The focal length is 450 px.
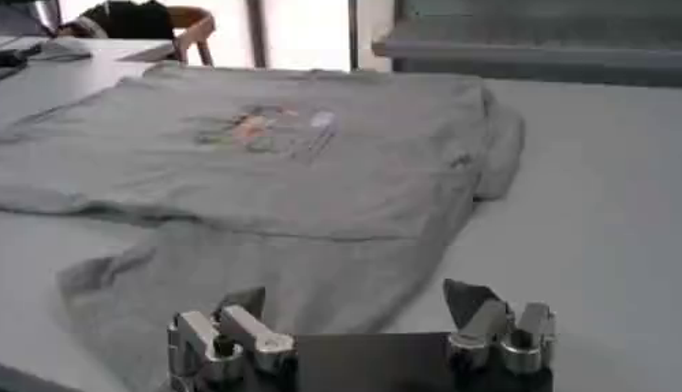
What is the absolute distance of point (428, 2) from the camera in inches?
57.45

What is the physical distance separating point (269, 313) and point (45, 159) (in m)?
0.348

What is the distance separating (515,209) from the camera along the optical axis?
1.114ft

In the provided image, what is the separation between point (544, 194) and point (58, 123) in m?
0.560

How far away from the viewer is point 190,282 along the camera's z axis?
0.288 m

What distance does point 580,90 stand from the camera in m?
0.582

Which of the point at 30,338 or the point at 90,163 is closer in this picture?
the point at 30,338

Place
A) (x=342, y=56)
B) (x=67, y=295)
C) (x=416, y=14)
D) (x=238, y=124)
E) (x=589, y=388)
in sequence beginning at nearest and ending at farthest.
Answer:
(x=589, y=388), (x=67, y=295), (x=238, y=124), (x=416, y=14), (x=342, y=56)

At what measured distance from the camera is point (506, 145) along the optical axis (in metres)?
0.439

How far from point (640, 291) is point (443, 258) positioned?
0.374 ft

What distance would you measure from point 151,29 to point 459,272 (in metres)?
1.940

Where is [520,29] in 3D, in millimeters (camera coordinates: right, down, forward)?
(491, -456, 1231)

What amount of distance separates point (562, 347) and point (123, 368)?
0.224 metres

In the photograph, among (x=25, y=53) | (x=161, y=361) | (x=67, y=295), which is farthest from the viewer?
(x=25, y=53)

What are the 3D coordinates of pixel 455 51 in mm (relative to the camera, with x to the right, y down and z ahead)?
(284, -358, 1117)

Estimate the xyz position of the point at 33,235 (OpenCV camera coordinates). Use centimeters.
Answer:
(-23.5, 3.0, 34.5)

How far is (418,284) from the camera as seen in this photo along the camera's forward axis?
0.892ft

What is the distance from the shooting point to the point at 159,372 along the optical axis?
8.98 inches

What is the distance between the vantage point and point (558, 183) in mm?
372

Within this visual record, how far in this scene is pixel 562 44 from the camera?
108.3 centimetres

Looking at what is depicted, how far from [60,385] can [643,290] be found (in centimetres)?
32.0

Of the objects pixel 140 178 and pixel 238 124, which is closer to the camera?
pixel 140 178
